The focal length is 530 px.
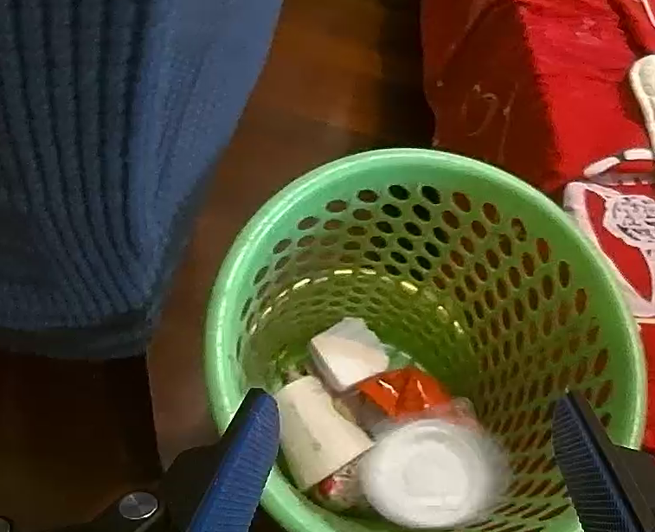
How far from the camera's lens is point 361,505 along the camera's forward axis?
15.27 inches

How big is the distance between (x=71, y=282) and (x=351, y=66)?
0.977 metres

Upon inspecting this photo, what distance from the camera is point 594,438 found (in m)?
0.089

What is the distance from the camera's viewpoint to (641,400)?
285 mm

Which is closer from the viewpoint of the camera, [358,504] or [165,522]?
[165,522]

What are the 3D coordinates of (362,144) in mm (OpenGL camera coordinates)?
(64, 227, -987)

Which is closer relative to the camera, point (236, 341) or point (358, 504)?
point (236, 341)

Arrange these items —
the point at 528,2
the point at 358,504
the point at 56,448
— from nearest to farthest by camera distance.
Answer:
the point at 358,504, the point at 528,2, the point at 56,448

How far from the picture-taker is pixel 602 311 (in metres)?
0.325

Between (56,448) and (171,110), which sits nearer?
(171,110)

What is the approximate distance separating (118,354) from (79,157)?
0.644 ft

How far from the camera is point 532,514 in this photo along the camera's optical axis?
0.295m

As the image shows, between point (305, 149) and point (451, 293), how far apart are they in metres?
0.573

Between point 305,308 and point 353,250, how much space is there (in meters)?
0.100

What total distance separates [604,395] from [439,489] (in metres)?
0.136

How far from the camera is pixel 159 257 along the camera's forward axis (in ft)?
0.934

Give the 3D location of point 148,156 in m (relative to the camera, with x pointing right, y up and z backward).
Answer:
(-0.060, 0.036, -0.168)

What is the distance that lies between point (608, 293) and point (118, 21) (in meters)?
0.328

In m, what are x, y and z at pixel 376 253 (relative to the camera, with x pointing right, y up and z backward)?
(0.038, 0.010, -0.417)

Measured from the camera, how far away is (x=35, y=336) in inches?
10.94

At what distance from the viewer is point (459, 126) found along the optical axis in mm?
670

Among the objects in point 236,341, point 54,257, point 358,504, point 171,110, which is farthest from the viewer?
point 358,504

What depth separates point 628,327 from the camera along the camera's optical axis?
1.013 feet
